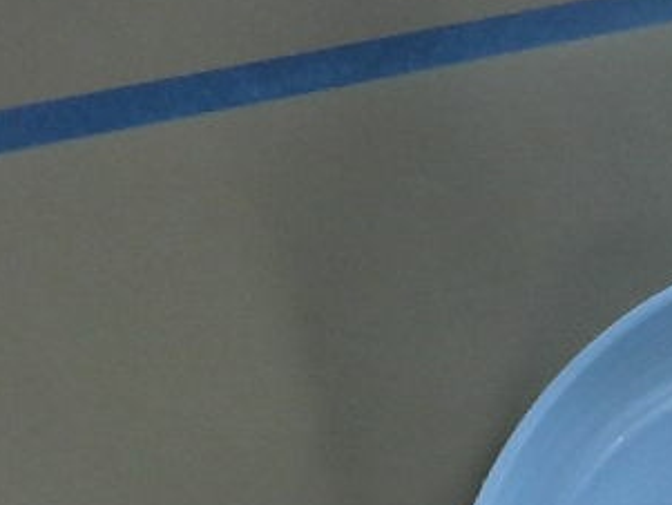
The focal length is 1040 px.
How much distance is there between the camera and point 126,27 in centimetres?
24.5

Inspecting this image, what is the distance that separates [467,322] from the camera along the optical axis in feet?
0.812

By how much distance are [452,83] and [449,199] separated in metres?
0.028

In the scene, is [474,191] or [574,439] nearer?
[574,439]

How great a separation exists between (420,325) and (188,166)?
65mm

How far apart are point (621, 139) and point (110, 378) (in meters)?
0.137

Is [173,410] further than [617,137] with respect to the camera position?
No

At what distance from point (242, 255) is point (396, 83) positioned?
0.184 ft

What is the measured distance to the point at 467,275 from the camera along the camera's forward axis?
249mm

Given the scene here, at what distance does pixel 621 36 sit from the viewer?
26.5cm

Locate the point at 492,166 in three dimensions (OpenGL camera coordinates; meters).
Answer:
(0.038, 0.021, -0.254)

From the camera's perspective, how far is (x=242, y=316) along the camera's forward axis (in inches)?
9.39

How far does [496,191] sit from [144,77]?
8.7 centimetres

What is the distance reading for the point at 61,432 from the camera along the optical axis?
22.8cm

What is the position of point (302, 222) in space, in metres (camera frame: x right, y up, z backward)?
(-0.008, 0.007, -0.244)

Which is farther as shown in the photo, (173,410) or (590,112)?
(590,112)

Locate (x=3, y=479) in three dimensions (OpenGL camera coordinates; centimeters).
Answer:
(-7.3, -5.0, -22.4)

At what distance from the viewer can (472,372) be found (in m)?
0.246

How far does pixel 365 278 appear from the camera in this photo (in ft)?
0.803

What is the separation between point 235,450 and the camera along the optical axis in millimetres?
233

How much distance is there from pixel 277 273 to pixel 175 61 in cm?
5.4
